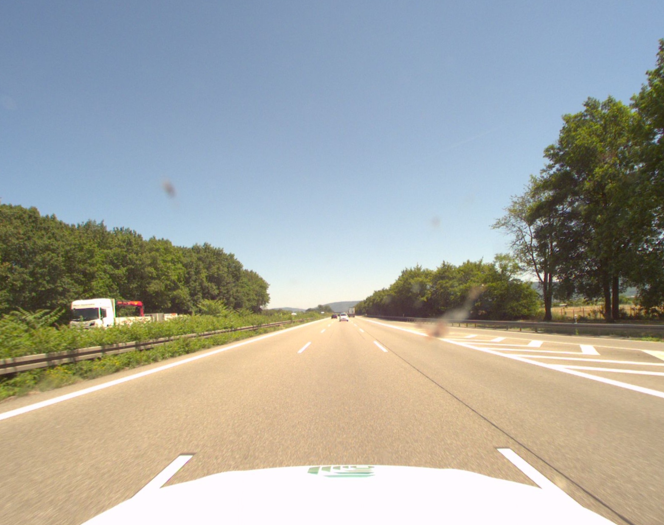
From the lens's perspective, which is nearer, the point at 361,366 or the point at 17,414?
the point at 17,414

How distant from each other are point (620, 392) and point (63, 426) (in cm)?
907

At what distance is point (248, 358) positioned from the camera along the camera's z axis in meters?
14.1

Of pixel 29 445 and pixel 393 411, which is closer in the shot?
pixel 29 445

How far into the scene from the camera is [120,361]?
11613mm

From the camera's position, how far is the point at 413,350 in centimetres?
1593

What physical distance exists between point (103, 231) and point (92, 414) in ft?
233

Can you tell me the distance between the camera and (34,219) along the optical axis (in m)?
56.9

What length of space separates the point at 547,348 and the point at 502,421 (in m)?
12.5

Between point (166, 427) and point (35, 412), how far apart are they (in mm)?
3009

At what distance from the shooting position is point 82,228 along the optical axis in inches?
2655

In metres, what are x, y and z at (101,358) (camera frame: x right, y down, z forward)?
(-6.61, 2.75, 11.61)

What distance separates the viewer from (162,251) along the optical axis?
79149 millimetres

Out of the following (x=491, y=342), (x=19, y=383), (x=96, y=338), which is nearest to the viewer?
(x=19, y=383)

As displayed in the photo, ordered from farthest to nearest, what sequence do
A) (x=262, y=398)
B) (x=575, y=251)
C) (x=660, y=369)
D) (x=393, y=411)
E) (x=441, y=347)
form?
(x=575, y=251)
(x=441, y=347)
(x=660, y=369)
(x=262, y=398)
(x=393, y=411)

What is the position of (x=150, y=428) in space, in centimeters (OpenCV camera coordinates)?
(-248, 224, 541)

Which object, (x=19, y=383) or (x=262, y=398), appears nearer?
(x=262, y=398)

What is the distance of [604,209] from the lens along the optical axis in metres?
35.3

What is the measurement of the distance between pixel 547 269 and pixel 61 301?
58.4m

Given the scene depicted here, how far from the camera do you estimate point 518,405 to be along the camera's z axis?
6284mm

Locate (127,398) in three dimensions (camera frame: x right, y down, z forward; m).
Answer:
(-3.82, 2.52, 7.48)

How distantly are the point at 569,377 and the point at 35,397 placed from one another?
11129mm

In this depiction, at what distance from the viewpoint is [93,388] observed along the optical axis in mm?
8625
